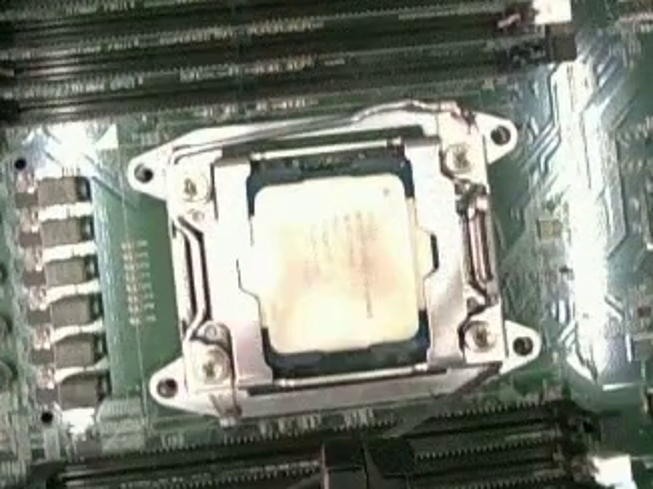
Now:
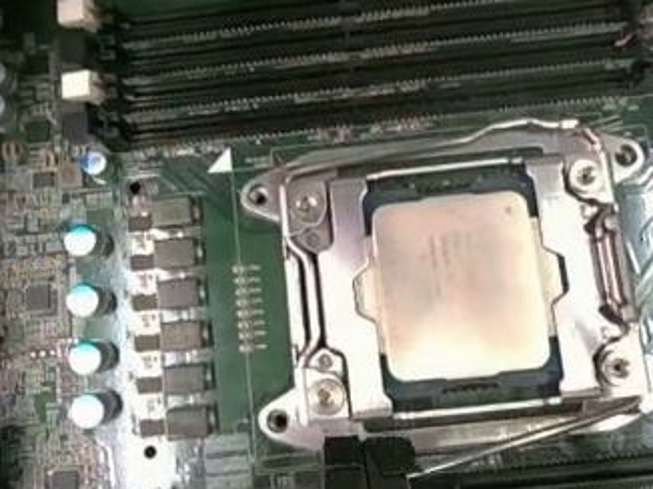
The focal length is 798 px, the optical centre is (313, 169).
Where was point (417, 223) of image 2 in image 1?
[299, 204]
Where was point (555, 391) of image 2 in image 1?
[423, 358]
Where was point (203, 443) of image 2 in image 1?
[96, 409]
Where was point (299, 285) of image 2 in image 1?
[185, 262]
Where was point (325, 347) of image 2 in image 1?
[210, 320]
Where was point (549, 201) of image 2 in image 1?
[425, 182]
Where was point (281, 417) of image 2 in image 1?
[170, 385]
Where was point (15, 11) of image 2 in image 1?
out of view
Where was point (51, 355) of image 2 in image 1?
out of view
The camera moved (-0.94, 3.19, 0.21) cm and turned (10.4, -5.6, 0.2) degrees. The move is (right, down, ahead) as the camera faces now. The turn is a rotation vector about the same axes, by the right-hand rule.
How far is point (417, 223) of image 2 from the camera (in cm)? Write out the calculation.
Same point in image 1: (299, 204)
Lens distortion: small
With the camera's turn undone = (299, 204) rotated by (-10.4, 5.6, -0.2) degrees = (378, 352)
Parallax in y = 352 − 223 = 129 px
Pixels from centre = 352 − 169 = 183 px
Depth = (focal length × move down − pixels from centre × move ahead) ÷ parallax = (798 × 3.19 − 183 × 0.21) ÷ 129 = (2545.62 − 38.43) ÷ 129 = 2507.19 ÷ 129 = 19.4 cm
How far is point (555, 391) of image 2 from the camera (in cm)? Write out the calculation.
Same point in image 1: (423, 358)
Lens distortion: small
With the camera's turn undone = (423, 358) rotated by (-10.4, 5.6, -0.2) degrees = (515, 525)
Parallax in y = 525 − 391 = 134 px
Pixels from centre = 525 − 169 = 356 px
Depth = (focal length × move down − pixels from centre × move ahead) ÷ parallax = (798 × 3.19 − 356 × 0.21) ÷ 134 = (2545.62 − 74.76) ÷ 134 = 2470.86 ÷ 134 = 18.4 cm
